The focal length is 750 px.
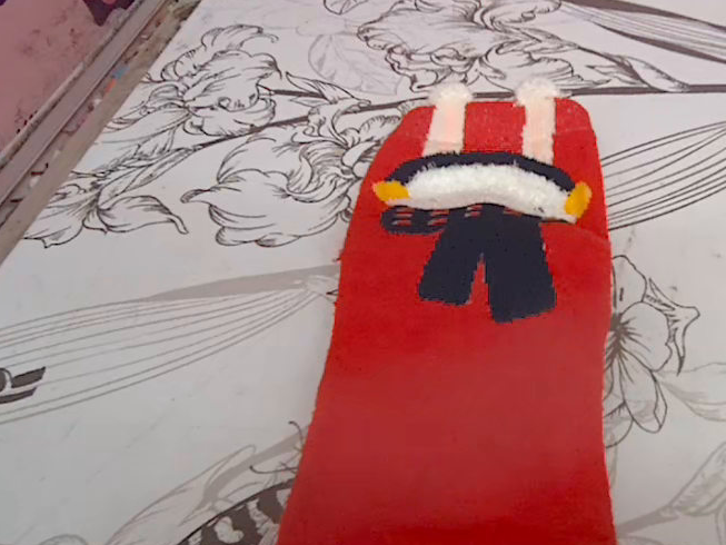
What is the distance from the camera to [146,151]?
313mm

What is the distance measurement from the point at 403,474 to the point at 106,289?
0.430ft

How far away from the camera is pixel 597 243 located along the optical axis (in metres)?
0.21

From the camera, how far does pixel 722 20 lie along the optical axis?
295 millimetres

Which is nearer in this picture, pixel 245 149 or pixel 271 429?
pixel 271 429

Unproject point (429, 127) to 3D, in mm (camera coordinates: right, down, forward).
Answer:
(25, -50, 274)

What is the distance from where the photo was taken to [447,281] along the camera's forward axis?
8.39 inches

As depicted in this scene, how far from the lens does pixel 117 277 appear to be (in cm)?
27.2

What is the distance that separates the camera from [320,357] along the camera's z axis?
23.2 centimetres

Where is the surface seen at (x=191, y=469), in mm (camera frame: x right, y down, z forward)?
(-43, 49, 219)

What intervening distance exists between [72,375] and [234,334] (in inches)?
1.82

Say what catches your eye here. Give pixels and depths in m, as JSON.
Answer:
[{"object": "red sock", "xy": [439, 408], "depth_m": 0.189}]

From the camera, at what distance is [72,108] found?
36.4cm

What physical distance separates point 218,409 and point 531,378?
0.302 ft

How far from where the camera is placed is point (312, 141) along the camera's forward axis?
29.7 centimetres

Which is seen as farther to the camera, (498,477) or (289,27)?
(289,27)

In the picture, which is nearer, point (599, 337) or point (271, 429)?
point (599, 337)

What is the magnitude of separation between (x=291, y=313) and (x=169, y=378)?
3.8 centimetres
